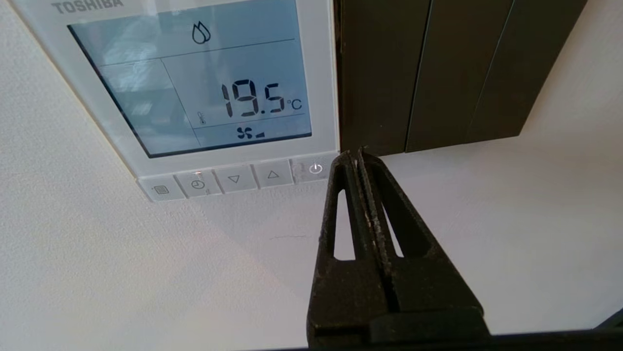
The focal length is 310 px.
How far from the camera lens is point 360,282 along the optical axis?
0.08 m

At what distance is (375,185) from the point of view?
0.354ft

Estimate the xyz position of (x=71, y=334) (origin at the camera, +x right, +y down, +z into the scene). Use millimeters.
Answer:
(-180, 116, 231)

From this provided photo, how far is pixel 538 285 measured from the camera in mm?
274

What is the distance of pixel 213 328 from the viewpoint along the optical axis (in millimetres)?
251

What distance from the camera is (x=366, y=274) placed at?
79mm

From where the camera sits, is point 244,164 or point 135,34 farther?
point 244,164

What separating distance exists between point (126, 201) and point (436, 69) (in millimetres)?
158

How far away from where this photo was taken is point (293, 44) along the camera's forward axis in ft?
0.33

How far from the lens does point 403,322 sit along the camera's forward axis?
64 mm

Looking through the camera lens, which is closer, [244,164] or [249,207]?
[244,164]

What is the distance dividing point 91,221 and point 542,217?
10.84 inches

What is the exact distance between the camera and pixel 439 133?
0.14m

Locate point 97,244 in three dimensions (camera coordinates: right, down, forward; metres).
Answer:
(-0.122, 0.038, 0.175)

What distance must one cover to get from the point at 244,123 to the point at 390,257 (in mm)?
72

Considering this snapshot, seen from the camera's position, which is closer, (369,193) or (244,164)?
(369,193)

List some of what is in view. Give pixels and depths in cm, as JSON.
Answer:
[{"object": "dark switch plate", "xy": [438, 73], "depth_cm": 11.9}, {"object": "power button", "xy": [315, 168], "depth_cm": 13.7}]

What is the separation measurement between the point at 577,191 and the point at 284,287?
0.663 feet
